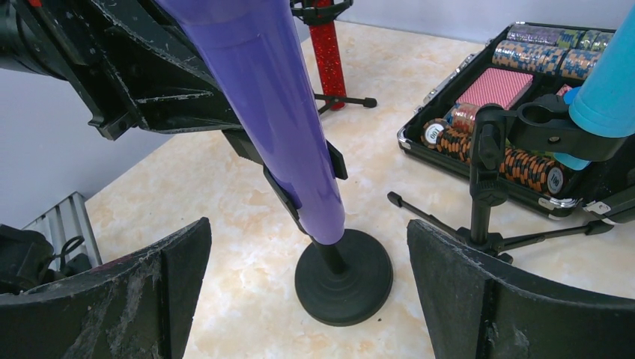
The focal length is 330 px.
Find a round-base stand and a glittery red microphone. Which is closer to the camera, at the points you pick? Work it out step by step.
Round-base stand: at (342, 297), depth: about 33.4 cm
Glittery red microphone: at (323, 31), depth: about 46.9 cm
Comparison: 33.4 < 46.9
Answer: round-base stand
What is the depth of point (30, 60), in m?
0.193
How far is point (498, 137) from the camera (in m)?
0.183
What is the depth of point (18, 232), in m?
0.383
